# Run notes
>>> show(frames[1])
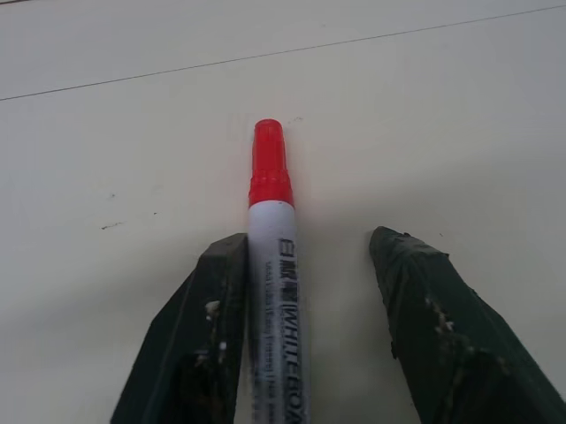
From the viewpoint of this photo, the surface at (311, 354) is 0.09 m away.
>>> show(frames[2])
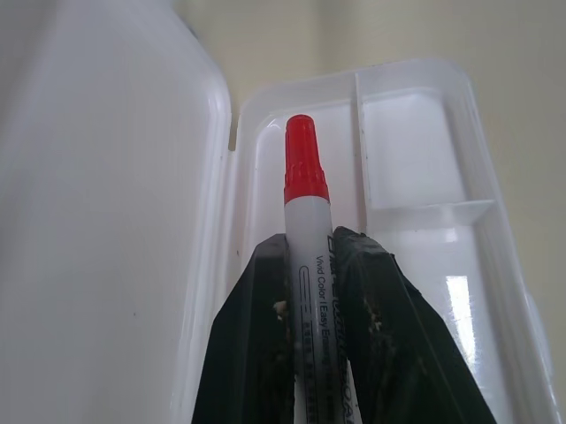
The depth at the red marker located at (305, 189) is 0.10 m.
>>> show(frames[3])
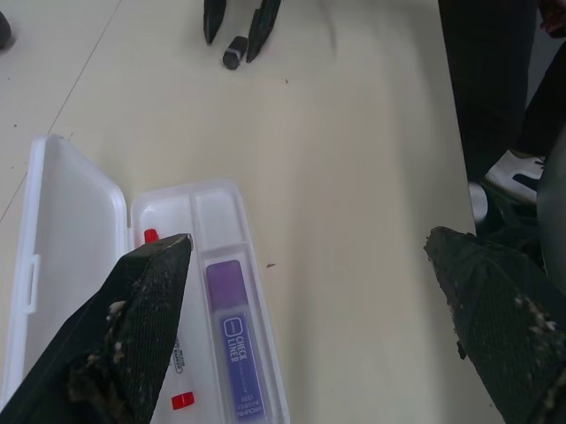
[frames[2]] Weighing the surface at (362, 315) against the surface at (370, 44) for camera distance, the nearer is the surface at (362, 315).
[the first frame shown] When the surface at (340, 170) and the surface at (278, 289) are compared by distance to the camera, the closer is the surface at (278, 289).
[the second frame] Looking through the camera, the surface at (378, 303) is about 0.06 m away.
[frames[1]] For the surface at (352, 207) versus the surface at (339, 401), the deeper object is the surface at (352, 207).
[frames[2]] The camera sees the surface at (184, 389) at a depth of 0.12 m.
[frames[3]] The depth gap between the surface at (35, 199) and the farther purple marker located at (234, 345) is 0.06 m.
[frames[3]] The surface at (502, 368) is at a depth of 0.07 m.
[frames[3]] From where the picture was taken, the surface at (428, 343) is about 0.24 m away.
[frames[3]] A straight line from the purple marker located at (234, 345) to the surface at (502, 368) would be 0.19 m long.
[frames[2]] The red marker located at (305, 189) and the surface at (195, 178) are 0.07 m apart.
